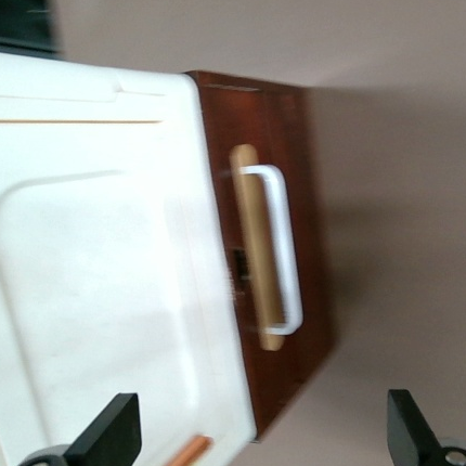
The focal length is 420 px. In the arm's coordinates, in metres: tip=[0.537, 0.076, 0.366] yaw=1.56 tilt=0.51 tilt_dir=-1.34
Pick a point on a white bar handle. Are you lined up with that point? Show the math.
White bar handle: pixel (273, 180)
Where the gripper would land: (435, 207)
Error right in the picture ≈ -0.118 m
Error up in the picture ≈ 0.044 m
Picture right, in the arm's axes = (cos(yaw), sin(yaw)) = (cos(1.56), sin(1.56)) = (0.011, 1.000)
Picture up, in the arm's axes = (-sin(yaw), cos(yaw)) = (-1.000, 0.011)
Move = error right × picture right + error up × picture up = -0.118 × (0.011, 1.000) + 0.044 × (-1.000, 0.011) = (-0.045, -0.118) m
Goal = tip + move = (0.537, 0.076) + (-0.045, -0.118) = (0.492, -0.042) m
Distance to move = √((-0.045)² + (-0.118)²) = 0.126 m
Lined up (within 0.02 m)? 0.126 ≥ 0.02, so no
